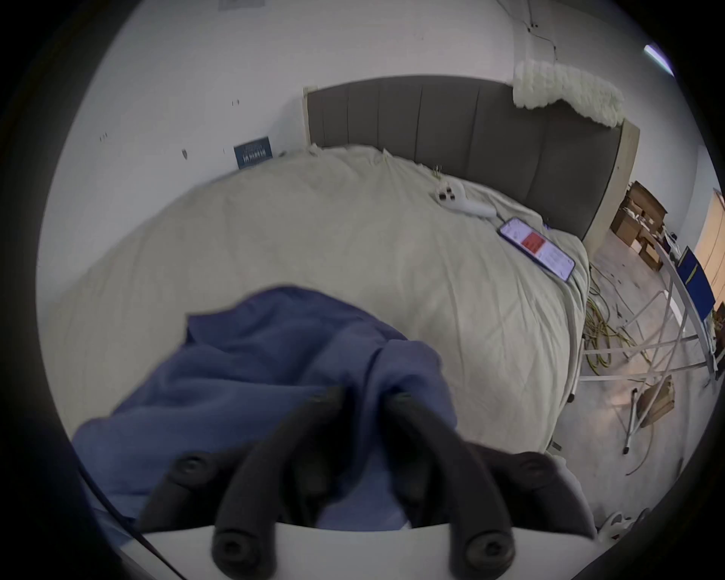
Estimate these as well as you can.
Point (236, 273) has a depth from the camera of 27.0cm.
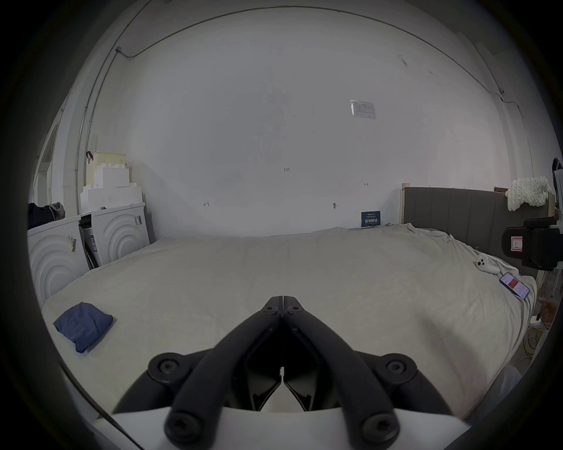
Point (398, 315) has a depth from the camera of 30.0cm.
